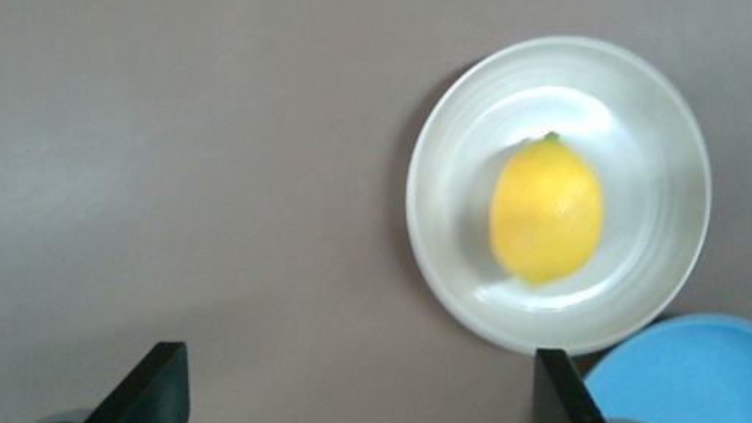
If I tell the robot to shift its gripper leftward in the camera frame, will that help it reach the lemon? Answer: no
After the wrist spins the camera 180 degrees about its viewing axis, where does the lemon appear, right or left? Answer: left
